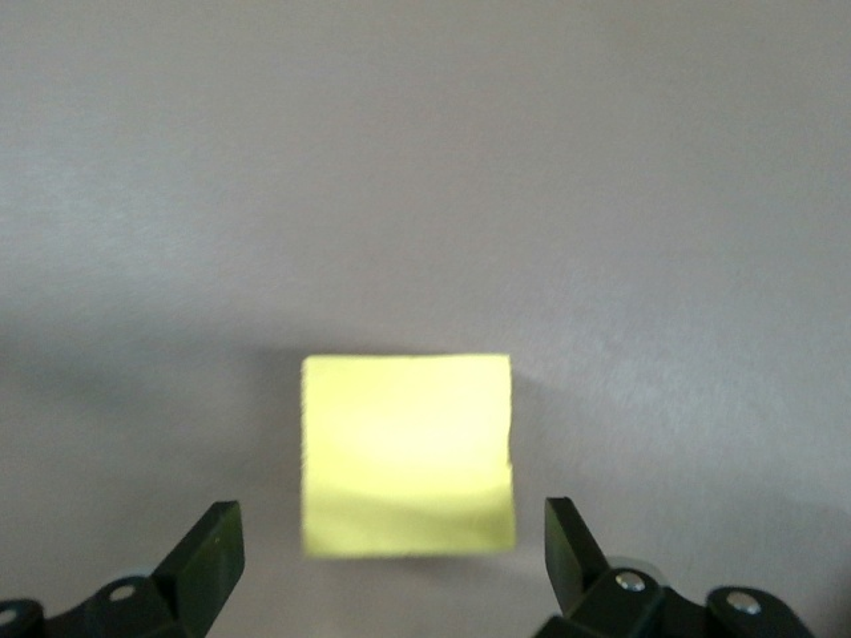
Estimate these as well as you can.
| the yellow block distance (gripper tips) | 2cm |
